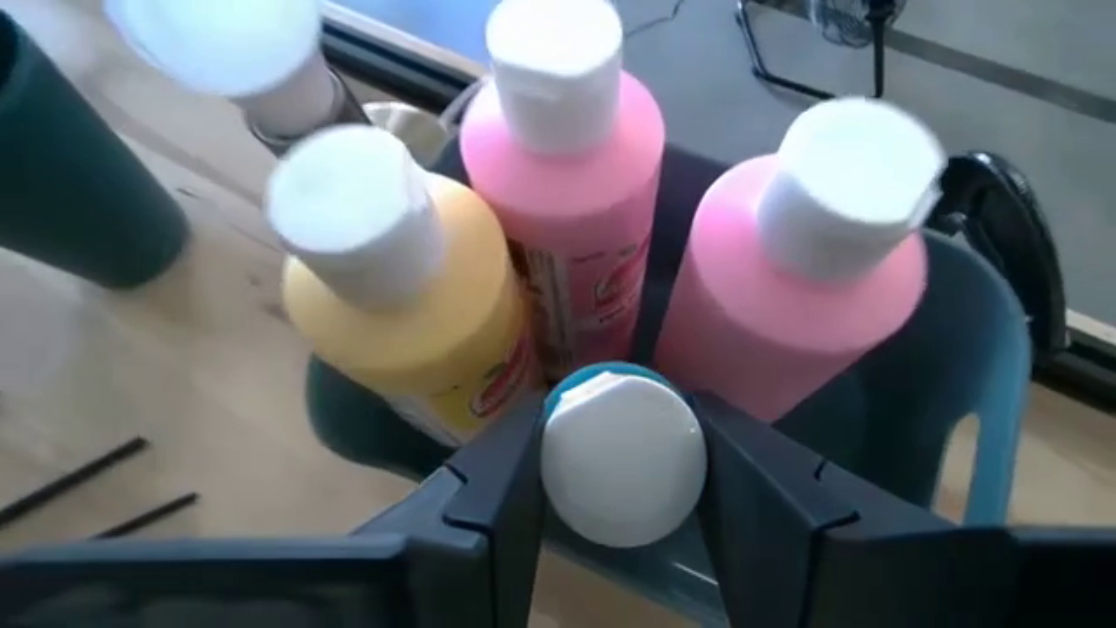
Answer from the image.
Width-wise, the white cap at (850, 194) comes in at 0.026 m.
